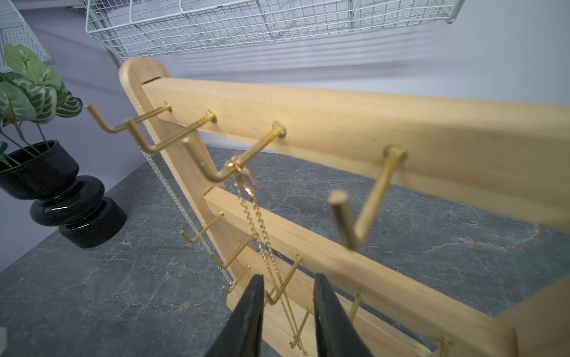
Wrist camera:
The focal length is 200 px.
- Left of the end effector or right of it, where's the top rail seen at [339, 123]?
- Right.
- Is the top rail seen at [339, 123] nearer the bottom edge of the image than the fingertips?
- No.
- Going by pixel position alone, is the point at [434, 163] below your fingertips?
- No.
